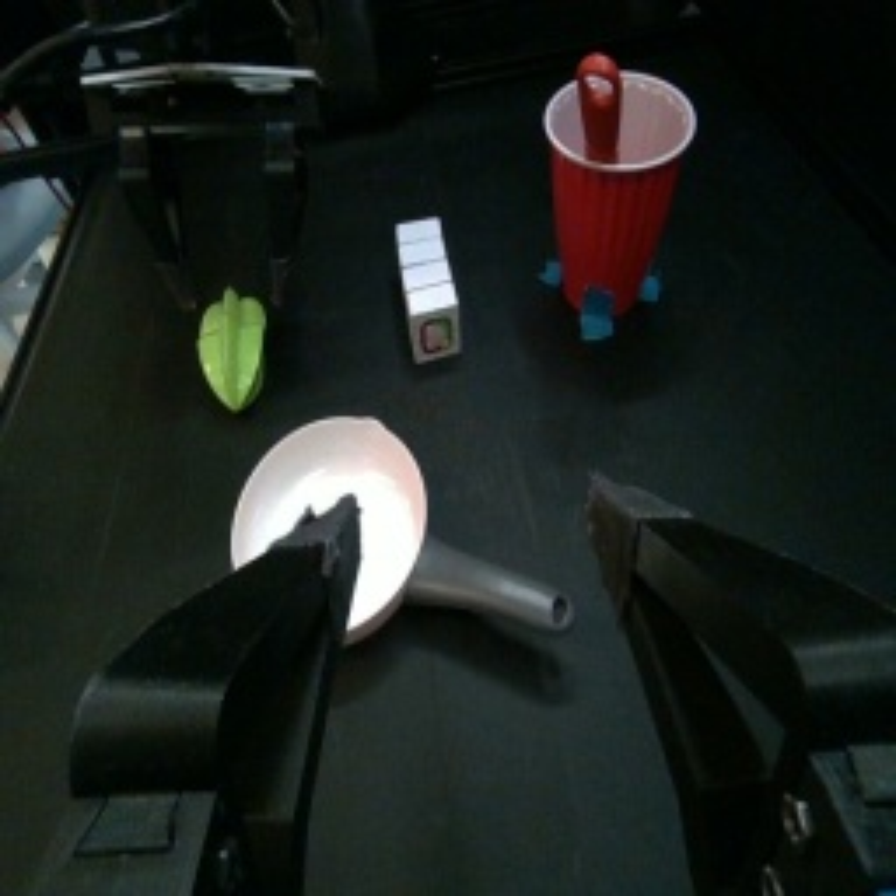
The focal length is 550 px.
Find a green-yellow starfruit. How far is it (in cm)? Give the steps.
Pixel: (239, 344)
Edges: (197, 350), (264, 350)
Apparent span = 264 - 197 = 67 px
Actual span ≈ 4.9 cm
Depth = focal length * actual span / apparent span = 550 * 4.9 / 67 = 40.2 cm
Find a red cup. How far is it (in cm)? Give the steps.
Pixel: (614, 176)
Edges: (555, 171), (668, 207)
Apparent span = sqrt((668 - 555)^2 + (207 - 171)^2) = 119 px
Actual span ≈ 7.9 cm
Depth = focal length * actual span / apparent span = 550 * 7.9 / 119 = 36.5 cm
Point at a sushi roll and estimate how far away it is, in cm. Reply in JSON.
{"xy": [428, 288], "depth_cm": 40.7}
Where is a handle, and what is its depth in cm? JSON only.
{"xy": [484, 586], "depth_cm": 30.0}
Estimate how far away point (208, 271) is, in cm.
50.8
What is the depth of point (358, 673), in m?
0.309
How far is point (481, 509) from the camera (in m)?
0.354
